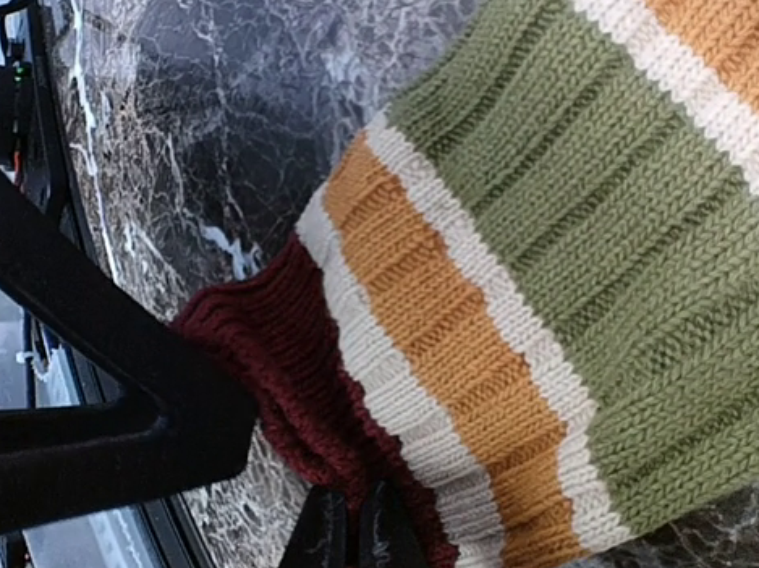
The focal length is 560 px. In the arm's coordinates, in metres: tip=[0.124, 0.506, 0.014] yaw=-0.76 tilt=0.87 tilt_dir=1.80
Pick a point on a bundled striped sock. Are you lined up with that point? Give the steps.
Bundled striped sock: pixel (573, 298)
Where the gripper would land, going straight down: (354, 509)
Error right in the image ~ 0.041 m
Error up in the image ~ 0.044 m
Image right, in the arm's axes = (cos(yaw), sin(yaw)) = (cos(-0.76), sin(-0.76)) = (0.725, -0.689)
Image up, in the arm's axes = (-sin(yaw), cos(yaw)) = (0.689, 0.725)
Move = error right * image right + error up * image up = 0.041 * (0.725, -0.689) + 0.044 * (0.689, 0.725) = (0.060, 0.004) m
Goal = tip + move = (0.124, 0.506) + (0.060, 0.004) = (0.184, 0.510) m
Distance to move = sqrt(0.060**2 + 0.004**2) = 0.060 m
Lined up (within 0.02 m)? 0.060 >= 0.02, so no
